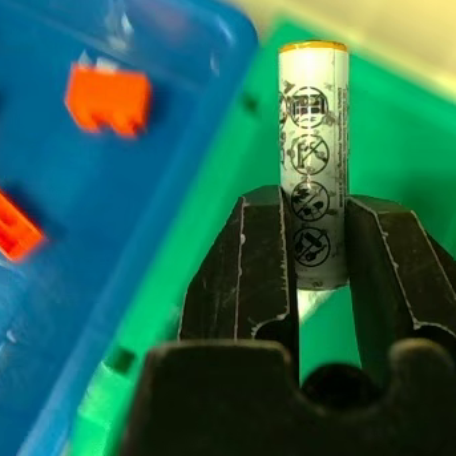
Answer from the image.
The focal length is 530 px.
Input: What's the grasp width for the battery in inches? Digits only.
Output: 0.5
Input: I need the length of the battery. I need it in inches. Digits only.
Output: 1.9
